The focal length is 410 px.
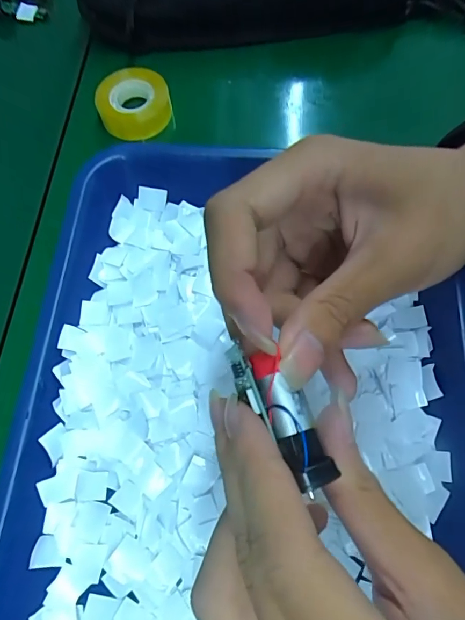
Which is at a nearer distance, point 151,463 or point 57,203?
point 151,463

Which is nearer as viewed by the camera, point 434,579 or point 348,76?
point 434,579

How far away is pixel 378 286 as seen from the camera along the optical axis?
0.463ft

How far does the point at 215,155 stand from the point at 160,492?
0.707ft

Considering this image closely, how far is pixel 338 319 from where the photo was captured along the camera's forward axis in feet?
0.454

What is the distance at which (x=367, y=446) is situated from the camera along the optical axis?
0.231 meters

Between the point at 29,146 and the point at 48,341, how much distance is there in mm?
318

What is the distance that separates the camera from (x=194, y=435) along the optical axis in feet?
0.737

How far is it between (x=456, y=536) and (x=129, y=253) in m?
0.248

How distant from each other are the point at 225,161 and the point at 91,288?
0.124 meters

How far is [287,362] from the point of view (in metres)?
0.130

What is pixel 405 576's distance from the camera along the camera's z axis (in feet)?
0.389

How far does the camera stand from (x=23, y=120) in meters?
0.437

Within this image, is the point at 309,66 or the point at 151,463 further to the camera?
the point at 309,66

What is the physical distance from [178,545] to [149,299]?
0.458 ft

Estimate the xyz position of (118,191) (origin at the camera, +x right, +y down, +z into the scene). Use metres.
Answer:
(-0.081, -0.085, 0.292)

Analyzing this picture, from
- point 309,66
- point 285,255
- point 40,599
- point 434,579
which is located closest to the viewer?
point 434,579

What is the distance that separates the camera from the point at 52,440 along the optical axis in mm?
223

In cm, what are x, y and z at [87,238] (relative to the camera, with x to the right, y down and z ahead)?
(-9.5, -4.7, 26.6)

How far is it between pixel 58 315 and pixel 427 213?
202 millimetres

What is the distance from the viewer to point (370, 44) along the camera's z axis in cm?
37.7

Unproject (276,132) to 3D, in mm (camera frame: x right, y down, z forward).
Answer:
(39, -160, 366)

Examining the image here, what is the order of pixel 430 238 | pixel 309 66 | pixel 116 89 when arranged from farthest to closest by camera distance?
pixel 309 66
pixel 116 89
pixel 430 238
